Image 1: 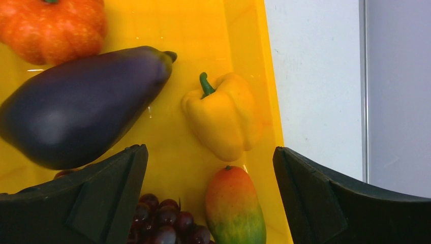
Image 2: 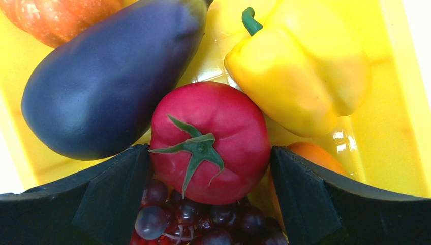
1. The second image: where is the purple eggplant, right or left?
left
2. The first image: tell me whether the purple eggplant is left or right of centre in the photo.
left
